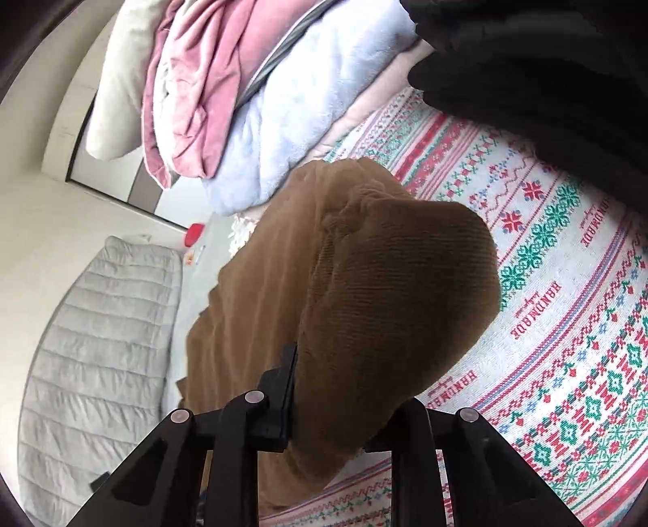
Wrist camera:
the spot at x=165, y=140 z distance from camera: 0.294 m
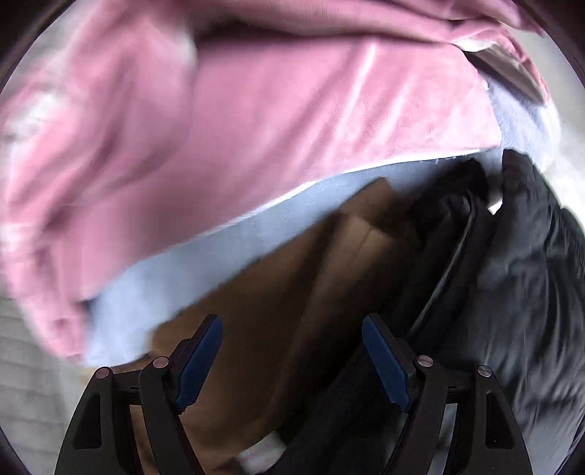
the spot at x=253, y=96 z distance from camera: 0.118 m
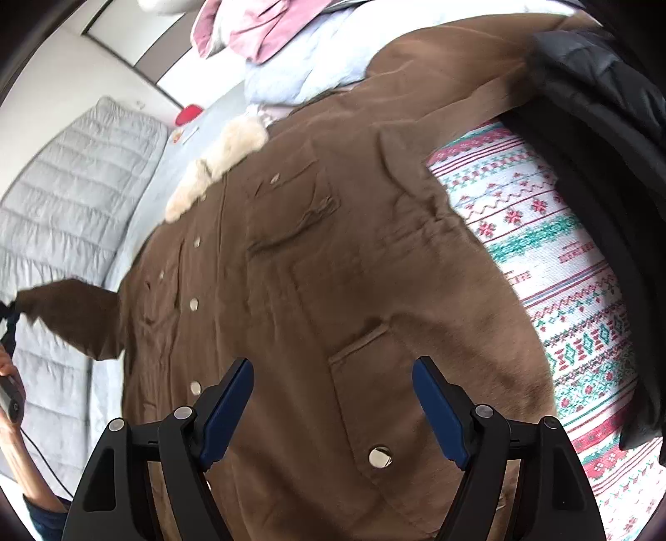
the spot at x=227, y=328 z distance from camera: 0.238 m
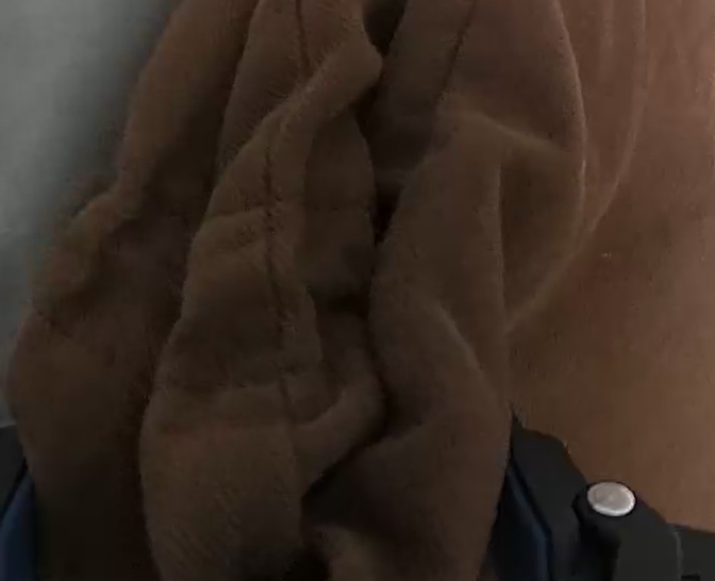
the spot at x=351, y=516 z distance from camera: 0.085 m
